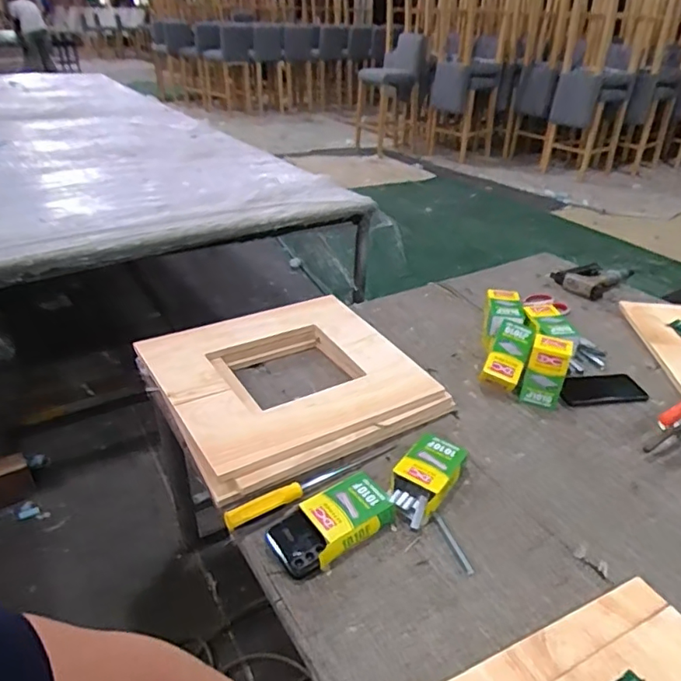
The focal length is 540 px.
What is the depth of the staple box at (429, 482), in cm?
80.7
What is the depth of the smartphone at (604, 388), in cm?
104.3
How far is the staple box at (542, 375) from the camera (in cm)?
98.6
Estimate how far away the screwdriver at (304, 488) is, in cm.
79.8
